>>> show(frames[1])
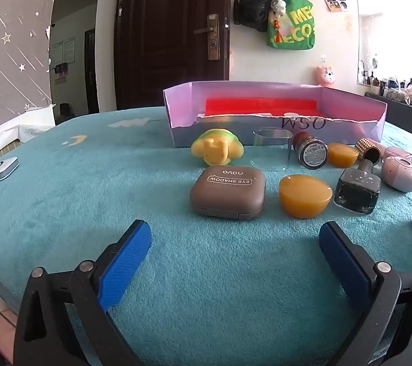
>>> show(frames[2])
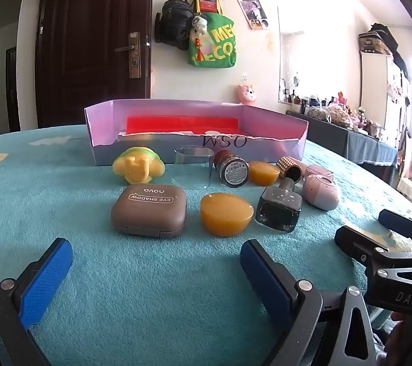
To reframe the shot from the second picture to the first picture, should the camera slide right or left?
left
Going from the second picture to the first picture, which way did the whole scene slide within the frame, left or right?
right
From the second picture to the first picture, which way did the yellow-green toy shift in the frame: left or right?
right
